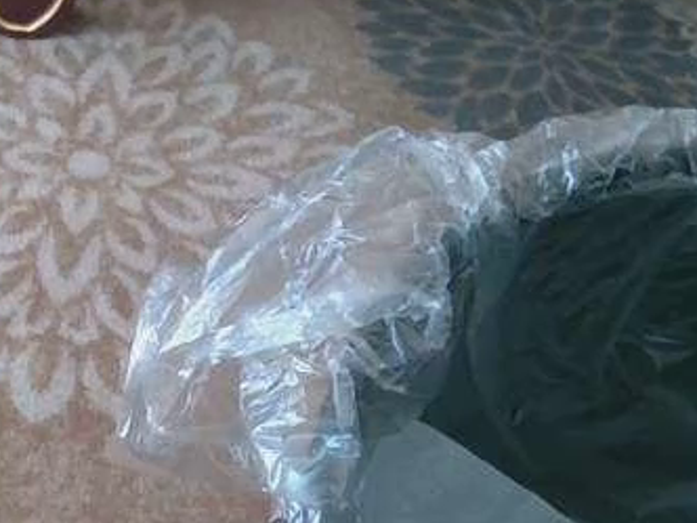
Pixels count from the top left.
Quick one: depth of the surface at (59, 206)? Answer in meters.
Approximately 0.588 meters
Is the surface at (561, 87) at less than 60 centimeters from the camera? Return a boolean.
False
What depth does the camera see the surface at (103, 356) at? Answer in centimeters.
Approximately 51.8 centimeters
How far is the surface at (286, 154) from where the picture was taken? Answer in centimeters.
Approximately 68.0 centimeters
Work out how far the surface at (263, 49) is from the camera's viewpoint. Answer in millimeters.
Approximately 760 millimeters
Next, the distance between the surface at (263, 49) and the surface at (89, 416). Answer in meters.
Approximately 0.401 meters
